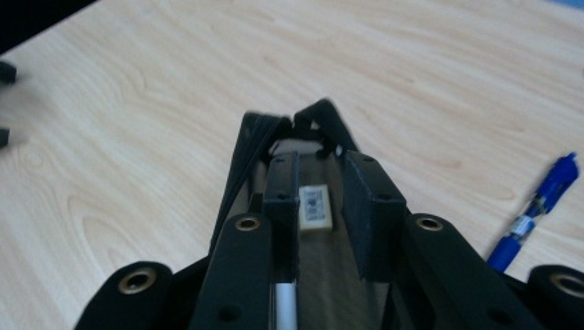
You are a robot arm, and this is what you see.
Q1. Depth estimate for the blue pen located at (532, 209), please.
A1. 204 mm

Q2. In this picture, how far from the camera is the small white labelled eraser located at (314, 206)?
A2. 219 mm

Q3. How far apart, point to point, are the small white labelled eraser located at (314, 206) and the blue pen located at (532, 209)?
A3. 149 mm

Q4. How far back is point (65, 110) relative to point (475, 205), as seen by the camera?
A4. 87 mm

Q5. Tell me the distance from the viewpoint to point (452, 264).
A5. 58 mm

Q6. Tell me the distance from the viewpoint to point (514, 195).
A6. 219 mm

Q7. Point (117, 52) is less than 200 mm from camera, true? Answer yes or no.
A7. no

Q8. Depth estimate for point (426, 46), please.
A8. 308 mm

